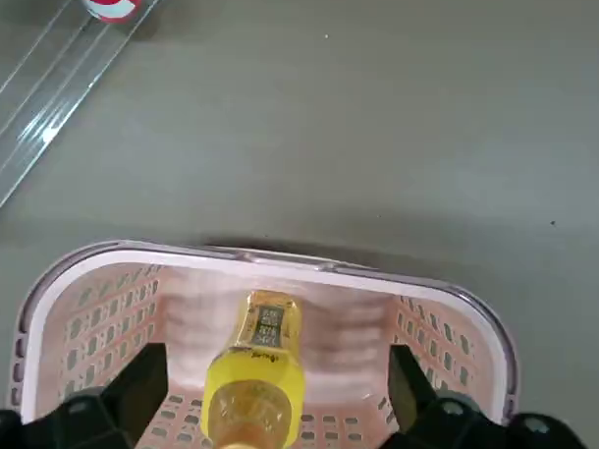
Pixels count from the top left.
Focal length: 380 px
Prompt: I'm trying to figure out if point (387, 369) or the yellow drink at (256, 374) is closer to the camera. Which?
Response: Pretty sure it's the yellow drink at (256, 374).

Prompt: What's the distance to point (295, 78) from the camera position? Use centimeters. Roughly is fine.
Response: Point (295, 78) sits about 38 centimeters away.

Prompt: Report the depth value at point (441, 401). Use centimeters. Roughly is fine.
Response: Its depth is about 10 centimeters.

Prompt: What is the distance between the camera and point (472, 291)? Use centimeters. Roughly is fine.
Response: 40 centimeters, roughly.

Prompt: how far away is point (311, 389) from the camera in this shot
Use centimeters. Roughly is fine.
Response: Point (311, 389) sits about 40 centimeters away.

